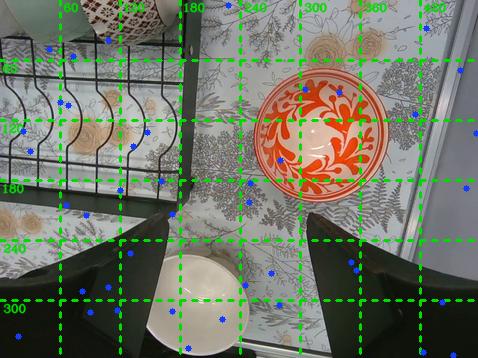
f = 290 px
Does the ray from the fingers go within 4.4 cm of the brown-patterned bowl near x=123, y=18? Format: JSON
{"answer": false}
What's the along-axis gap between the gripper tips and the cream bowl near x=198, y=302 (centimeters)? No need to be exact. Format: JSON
{"answer_cm": 4}
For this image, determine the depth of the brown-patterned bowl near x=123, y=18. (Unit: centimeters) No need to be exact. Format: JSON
{"answer_cm": 22}
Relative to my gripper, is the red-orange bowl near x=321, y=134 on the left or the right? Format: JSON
{"answer": "right"}
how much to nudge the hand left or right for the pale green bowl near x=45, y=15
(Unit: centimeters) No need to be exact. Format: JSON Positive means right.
{"right_cm": -15}
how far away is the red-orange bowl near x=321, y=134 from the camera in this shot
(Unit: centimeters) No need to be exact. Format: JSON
{"answer_cm": 29}
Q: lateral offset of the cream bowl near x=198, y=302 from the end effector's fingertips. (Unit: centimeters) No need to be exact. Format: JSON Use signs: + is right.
{"right_cm": -5}
